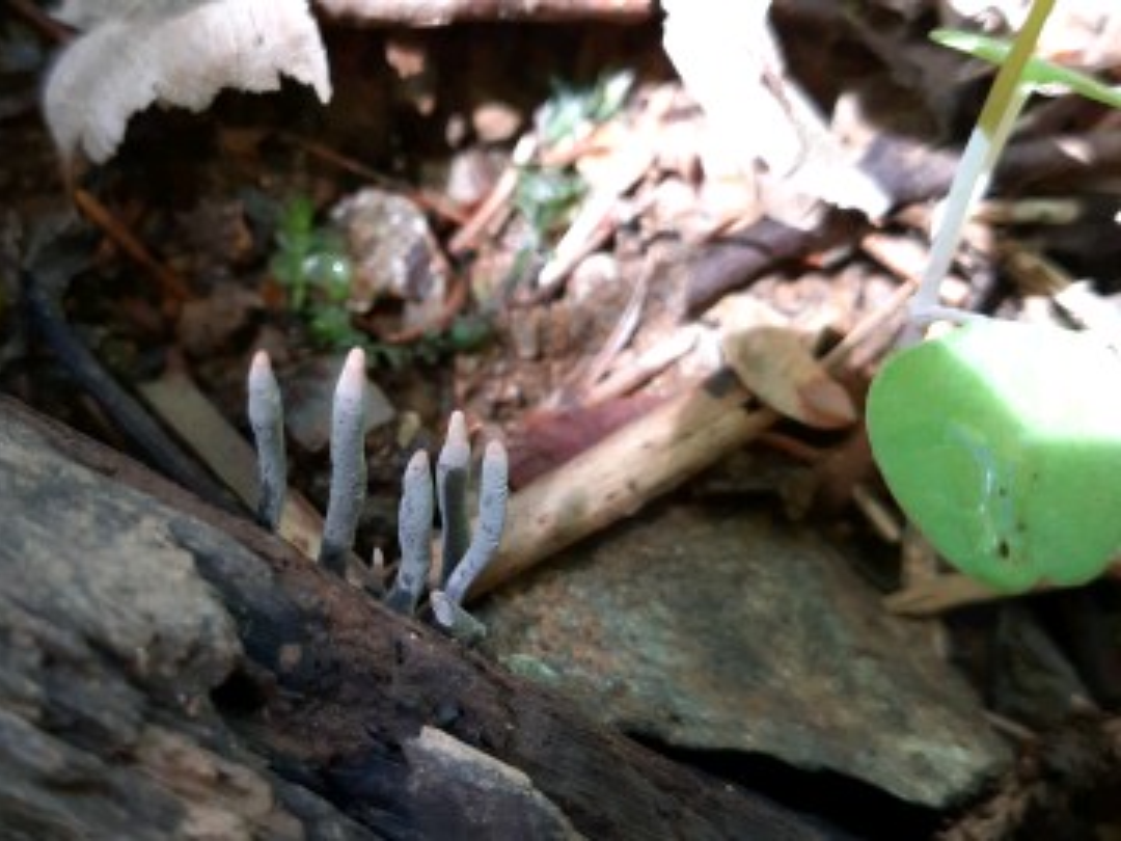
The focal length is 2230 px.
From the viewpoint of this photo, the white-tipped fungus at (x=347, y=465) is 10.3 inches away.
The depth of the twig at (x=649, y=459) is 12.9 inches.
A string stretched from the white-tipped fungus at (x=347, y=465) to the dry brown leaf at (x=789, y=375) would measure 3.8 inches.
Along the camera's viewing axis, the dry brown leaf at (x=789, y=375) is 13.1 inches out.
